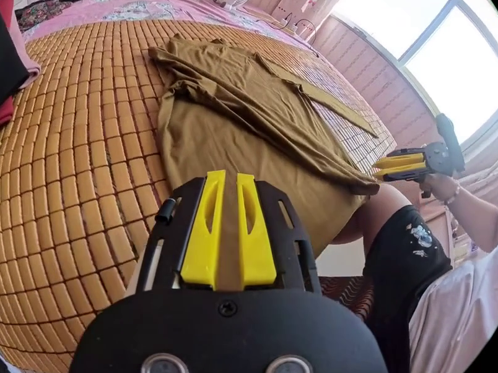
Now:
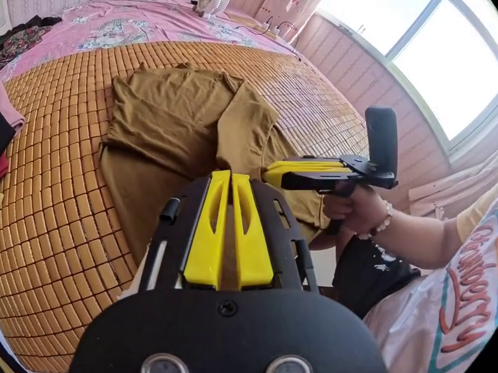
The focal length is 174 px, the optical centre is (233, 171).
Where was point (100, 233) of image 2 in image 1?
[116, 188]
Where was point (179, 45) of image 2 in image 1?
[206, 26]
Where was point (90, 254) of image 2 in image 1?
[100, 214]
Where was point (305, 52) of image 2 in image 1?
[322, 50]
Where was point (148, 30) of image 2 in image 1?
[173, 11]
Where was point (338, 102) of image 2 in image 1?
[355, 98]
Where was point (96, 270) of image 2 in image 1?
[105, 236]
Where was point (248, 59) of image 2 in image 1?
[272, 47]
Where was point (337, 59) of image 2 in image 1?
[352, 60]
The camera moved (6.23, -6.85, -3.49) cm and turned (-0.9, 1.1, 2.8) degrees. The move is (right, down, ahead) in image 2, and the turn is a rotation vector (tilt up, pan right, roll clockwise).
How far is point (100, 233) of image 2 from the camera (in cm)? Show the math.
In image 1: (116, 188)
Lens distortion: too large to triangulate
Depth ≈ 20.2 cm
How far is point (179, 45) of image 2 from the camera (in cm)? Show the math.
In image 1: (206, 26)
Lens distortion: too large to triangulate
Depth ≈ 52.8 cm
